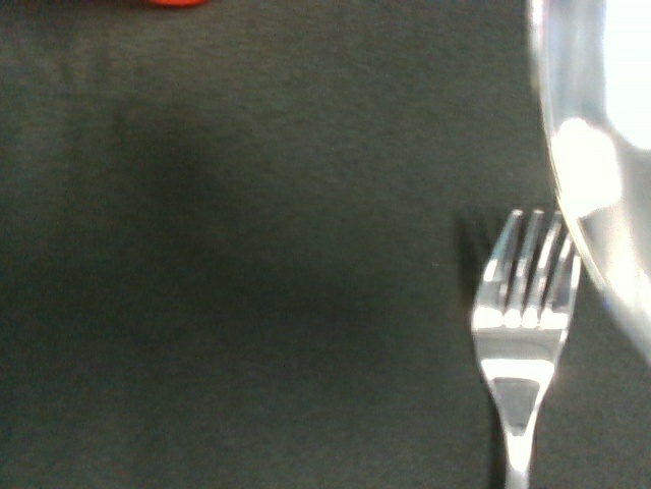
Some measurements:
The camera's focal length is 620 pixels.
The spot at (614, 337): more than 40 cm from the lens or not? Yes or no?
No.

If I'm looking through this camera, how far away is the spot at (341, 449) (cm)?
Roughly 19.0 cm.

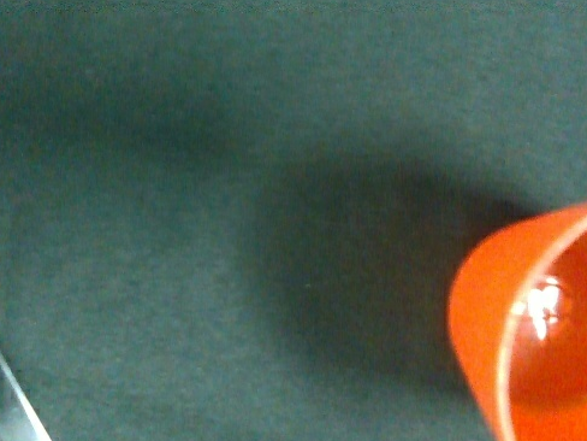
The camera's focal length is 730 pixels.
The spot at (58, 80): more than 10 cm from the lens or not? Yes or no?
Yes.

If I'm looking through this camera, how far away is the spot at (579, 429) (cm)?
Roughly 21.0 cm.

